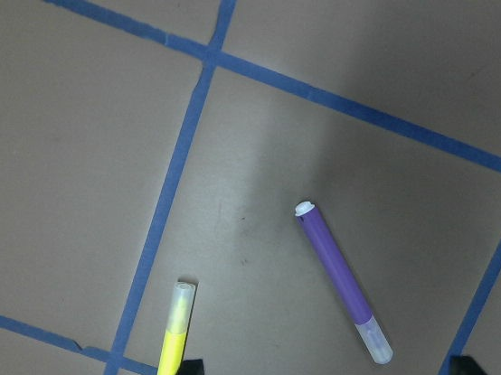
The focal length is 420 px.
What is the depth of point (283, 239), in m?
0.306
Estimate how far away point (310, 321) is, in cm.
31.8
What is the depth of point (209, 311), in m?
0.316
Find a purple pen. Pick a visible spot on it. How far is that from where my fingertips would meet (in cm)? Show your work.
Where the fingertips would meet: pixel (324, 368), depth ≈ 16.0 cm
Purple pen: pixel (308, 214), depth ≈ 28.9 cm
Ahead = object depth - fingertip depth = 28.9 - 16.0 = 12.9 cm
Right of the fingertips ≈ -0.1 cm
Down from the fingertips ≈ -6.0 cm
Straight-line distance = √(ahead² + right² + down²) = √(12.9² + (-0.1)² + (-6.0)²) = 14.2 cm
